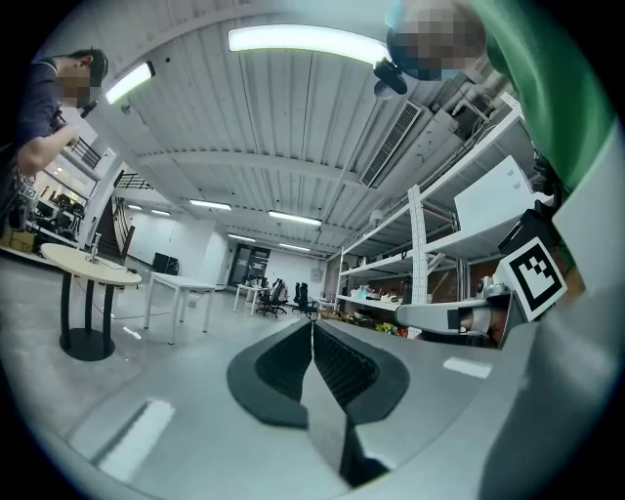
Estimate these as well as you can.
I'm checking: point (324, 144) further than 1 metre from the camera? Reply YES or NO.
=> YES
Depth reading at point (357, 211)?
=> approx. 3.28 metres
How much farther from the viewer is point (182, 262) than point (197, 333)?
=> approx. 2.44 metres
